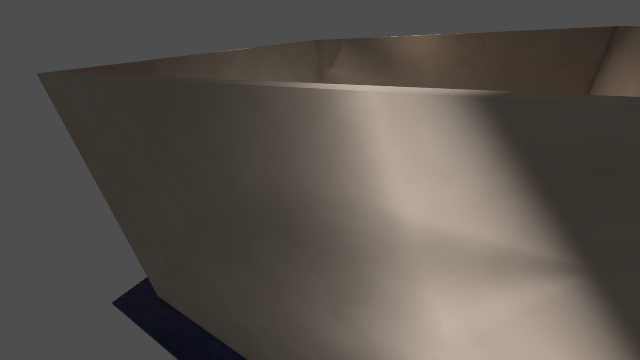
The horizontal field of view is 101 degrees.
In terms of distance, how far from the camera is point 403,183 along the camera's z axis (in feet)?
2.701

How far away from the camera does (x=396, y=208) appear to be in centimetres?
87.8

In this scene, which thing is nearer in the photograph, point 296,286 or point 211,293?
point 296,286

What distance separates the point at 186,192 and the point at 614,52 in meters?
4.440

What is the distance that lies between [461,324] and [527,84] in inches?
153.57

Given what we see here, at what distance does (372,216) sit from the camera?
3.102 ft

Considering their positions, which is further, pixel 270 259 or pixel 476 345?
pixel 270 259

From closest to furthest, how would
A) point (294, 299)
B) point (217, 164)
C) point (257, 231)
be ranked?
point (217, 164), point (257, 231), point (294, 299)

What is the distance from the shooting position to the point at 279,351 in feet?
6.519

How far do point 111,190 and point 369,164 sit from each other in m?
2.422

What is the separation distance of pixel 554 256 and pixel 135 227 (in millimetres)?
2868

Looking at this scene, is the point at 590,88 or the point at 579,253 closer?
the point at 579,253

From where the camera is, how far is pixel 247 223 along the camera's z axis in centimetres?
139.7

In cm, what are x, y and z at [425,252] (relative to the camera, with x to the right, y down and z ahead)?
(35.7, 24.5, 89.9)

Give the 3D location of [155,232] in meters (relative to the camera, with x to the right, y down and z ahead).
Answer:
(-1.359, 0.434, 2.195)

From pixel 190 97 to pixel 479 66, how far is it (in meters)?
4.014

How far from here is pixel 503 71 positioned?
3634 millimetres

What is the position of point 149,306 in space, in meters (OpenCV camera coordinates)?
(-1.966, 1.458, 3.063)

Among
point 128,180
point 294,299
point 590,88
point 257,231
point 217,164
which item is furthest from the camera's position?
point 590,88

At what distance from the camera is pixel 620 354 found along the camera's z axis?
72.2 cm

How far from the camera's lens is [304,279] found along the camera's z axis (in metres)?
1.361

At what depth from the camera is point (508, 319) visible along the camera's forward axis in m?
0.852

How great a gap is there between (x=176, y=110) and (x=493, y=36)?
13.316 ft
